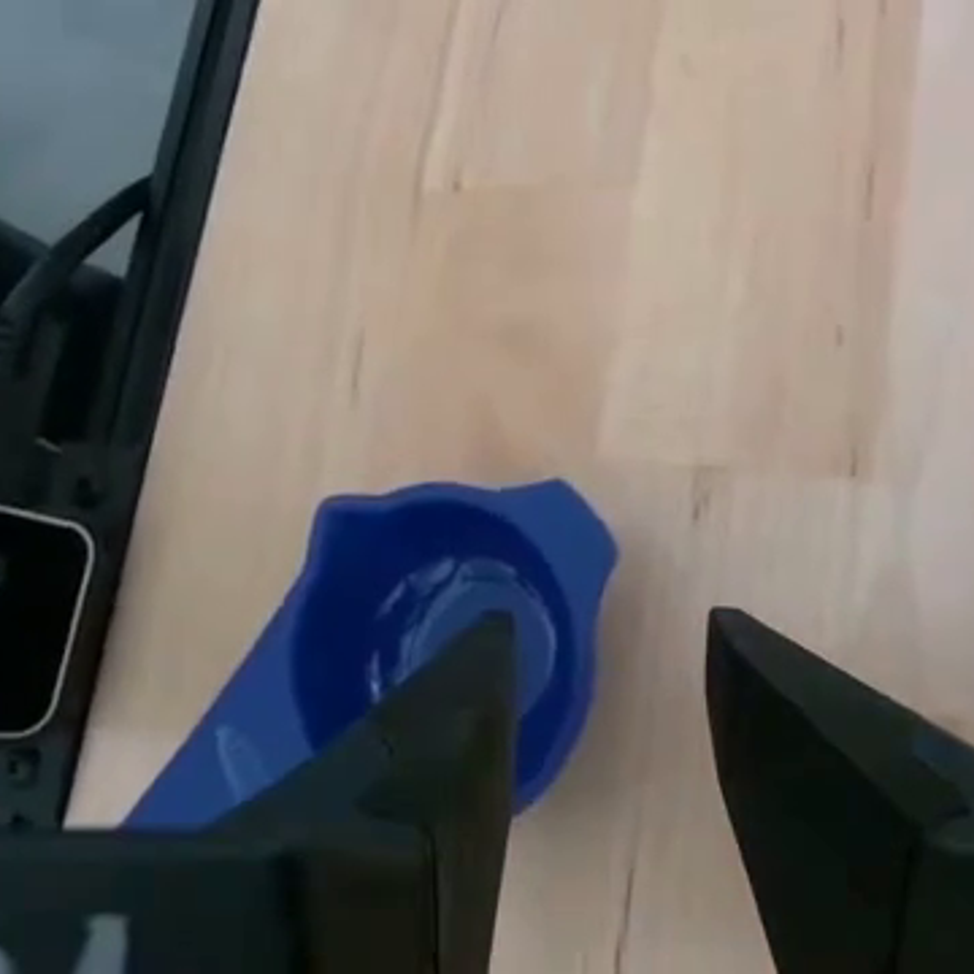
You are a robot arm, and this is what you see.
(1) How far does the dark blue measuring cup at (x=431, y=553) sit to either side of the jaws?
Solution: Approximately 1.1 in to the left.
